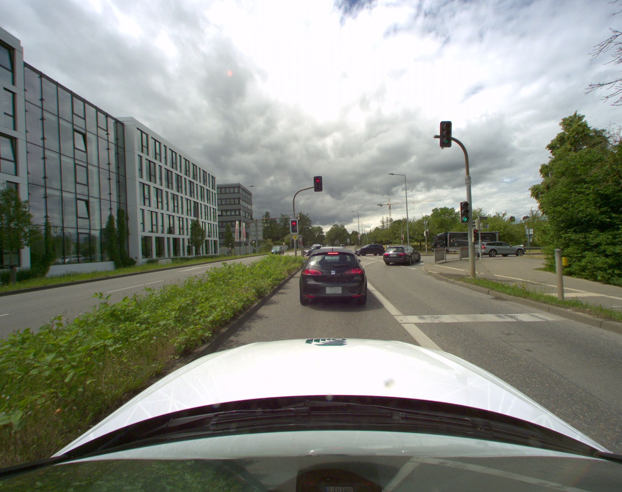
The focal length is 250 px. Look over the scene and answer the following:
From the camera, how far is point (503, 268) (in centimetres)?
1340

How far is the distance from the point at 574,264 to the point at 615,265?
165 cm

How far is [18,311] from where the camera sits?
694 cm

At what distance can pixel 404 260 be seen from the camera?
55.9 ft

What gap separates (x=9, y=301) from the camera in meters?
8.44

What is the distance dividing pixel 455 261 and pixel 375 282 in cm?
1144

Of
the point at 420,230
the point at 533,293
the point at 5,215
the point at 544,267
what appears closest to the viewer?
the point at 533,293

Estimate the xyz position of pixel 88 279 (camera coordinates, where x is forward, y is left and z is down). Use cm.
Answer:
(1281, 1090, 161)

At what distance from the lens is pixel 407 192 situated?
3174cm

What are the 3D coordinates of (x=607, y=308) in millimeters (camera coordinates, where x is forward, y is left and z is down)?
(4866, -6143, 1266)

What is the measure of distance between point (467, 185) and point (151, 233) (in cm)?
3825

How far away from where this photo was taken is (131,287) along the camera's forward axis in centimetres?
1062

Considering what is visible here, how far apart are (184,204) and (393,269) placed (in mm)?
40554

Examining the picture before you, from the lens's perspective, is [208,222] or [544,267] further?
[208,222]

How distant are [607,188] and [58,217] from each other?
43.9 metres

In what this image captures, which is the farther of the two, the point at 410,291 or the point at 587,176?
the point at 587,176

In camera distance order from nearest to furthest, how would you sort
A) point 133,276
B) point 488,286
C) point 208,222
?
point 488,286, point 133,276, point 208,222

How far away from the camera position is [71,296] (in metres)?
8.94

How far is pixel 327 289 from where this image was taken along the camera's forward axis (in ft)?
19.5

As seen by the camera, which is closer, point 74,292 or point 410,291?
point 410,291

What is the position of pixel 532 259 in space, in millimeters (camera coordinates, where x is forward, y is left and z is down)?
(17945, -16653, 1048)

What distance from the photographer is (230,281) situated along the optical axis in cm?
847

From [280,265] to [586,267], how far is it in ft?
41.6
